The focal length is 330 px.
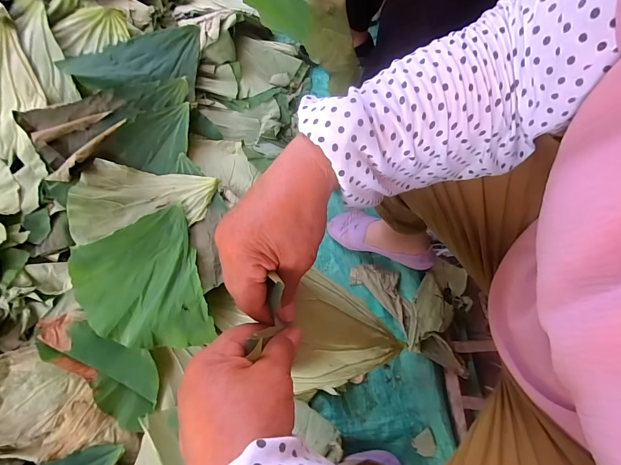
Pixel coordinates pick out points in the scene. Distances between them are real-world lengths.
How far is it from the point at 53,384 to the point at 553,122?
84.3 centimetres

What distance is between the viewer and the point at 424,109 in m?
0.252

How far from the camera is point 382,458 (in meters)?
0.579

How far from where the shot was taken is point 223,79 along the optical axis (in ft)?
3.061

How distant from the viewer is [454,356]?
0.659 metres

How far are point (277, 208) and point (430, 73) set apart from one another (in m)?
0.159

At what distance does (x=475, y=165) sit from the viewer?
31.6 cm

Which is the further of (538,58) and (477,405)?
(477,405)

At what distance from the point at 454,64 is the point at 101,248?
67.4 centimetres

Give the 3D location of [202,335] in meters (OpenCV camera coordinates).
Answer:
(-0.210, 0.201, 0.638)

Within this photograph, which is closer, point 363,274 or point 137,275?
point 137,275

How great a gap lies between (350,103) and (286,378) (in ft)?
0.653

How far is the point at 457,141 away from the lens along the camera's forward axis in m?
0.272

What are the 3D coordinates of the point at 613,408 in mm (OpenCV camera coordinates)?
(183, 106, 198)

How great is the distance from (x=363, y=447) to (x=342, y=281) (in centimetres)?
33.0

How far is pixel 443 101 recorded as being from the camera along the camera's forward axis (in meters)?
0.252

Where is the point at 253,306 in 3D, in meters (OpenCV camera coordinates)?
(-0.042, 0.055, 0.244)

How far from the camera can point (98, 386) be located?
61.4 centimetres

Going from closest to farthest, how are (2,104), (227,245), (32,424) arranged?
(227,245)
(32,424)
(2,104)

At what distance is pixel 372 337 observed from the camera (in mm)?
377

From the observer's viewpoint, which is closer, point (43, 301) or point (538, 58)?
point (538, 58)

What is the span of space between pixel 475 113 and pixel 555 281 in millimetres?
143

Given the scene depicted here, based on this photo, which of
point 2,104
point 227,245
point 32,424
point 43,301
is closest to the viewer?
point 227,245
